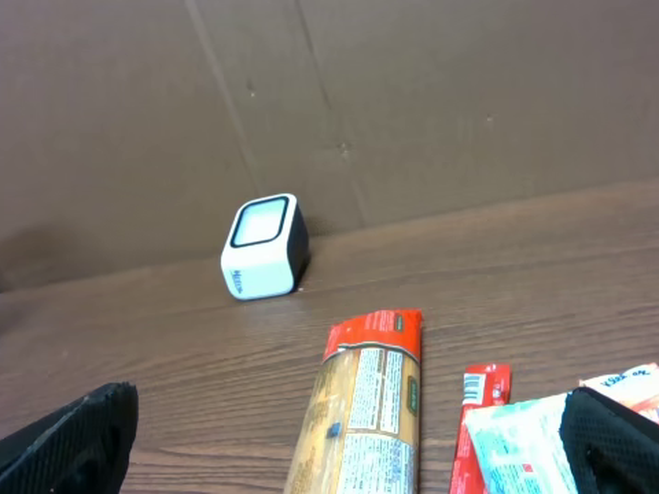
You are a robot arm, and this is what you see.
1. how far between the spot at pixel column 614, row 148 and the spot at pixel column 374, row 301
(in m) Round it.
0.35 metres
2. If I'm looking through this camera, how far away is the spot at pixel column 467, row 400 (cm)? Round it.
30 centimetres
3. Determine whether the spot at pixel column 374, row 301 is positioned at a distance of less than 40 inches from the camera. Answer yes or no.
yes
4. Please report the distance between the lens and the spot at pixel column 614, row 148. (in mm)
513 millimetres
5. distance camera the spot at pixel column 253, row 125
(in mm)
626 millimetres
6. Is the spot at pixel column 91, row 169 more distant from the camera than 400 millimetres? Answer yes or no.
yes
